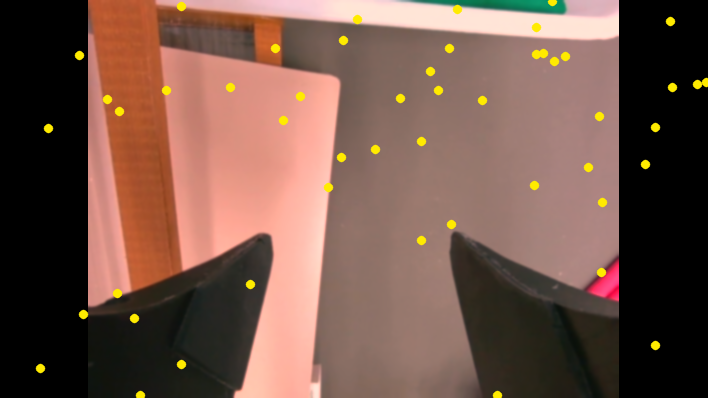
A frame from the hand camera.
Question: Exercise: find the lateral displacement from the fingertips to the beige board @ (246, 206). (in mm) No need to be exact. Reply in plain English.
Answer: Measured sideways from the fingers, the position of the beige board @ (246, 206) is 90 millimetres to the left.

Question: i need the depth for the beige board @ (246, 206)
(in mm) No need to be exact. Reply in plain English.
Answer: The camera is separated from the beige board @ (246, 206) by 255 millimetres.

